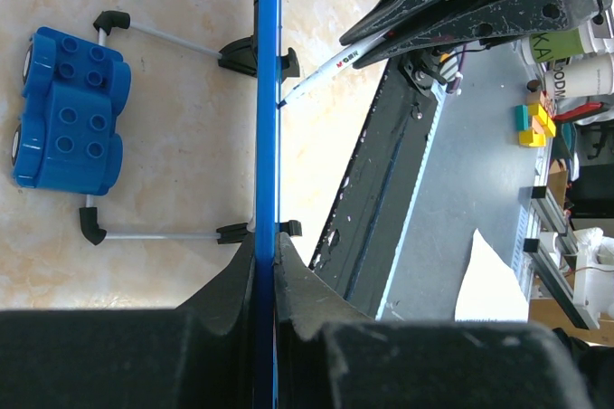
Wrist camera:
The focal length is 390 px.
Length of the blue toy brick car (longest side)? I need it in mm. 92 millimeters.
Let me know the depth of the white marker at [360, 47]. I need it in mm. 240 millimeters.
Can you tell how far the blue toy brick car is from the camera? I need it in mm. 232 millimeters.
